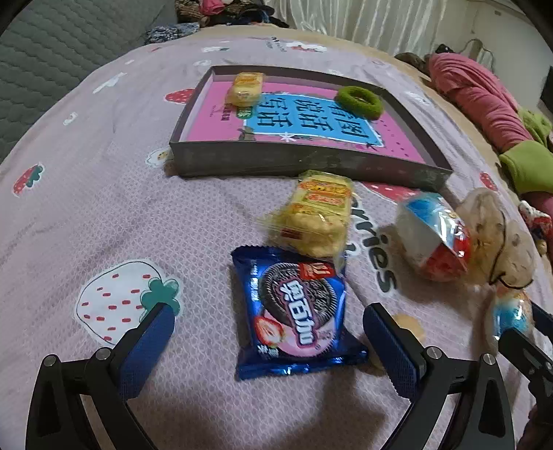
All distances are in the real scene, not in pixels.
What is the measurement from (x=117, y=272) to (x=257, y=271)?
0.095m

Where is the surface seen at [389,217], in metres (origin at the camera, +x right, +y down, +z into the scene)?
(0.099, -0.008, 0.181)

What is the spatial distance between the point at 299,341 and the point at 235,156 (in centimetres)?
14.7

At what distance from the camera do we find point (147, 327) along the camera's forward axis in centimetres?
7.8

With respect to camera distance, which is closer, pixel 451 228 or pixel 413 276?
pixel 451 228

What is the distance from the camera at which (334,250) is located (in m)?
0.126

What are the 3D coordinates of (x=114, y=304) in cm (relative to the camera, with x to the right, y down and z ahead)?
(-10.1, 4.8, 10.7)

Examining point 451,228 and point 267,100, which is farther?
point 267,100

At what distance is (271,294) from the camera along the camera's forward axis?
0.364ft

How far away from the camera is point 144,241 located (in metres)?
0.138

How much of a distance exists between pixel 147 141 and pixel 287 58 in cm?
38.6

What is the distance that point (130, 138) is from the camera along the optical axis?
8.09 inches

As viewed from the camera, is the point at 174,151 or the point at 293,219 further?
the point at 174,151

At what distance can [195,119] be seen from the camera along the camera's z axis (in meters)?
0.231

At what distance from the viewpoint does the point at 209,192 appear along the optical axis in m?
0.175

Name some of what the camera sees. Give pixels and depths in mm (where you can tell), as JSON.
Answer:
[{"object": "yellow snack pack", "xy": [311, 215], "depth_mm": 122}, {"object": "green hair tie", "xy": [358, 102]}, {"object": "blue Oreo packet", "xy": [292, 314], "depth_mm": 105}, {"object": "grey tray", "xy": [296, 164], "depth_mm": 191}]

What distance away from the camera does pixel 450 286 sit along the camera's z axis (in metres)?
0.137

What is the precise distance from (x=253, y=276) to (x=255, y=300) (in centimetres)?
1.3
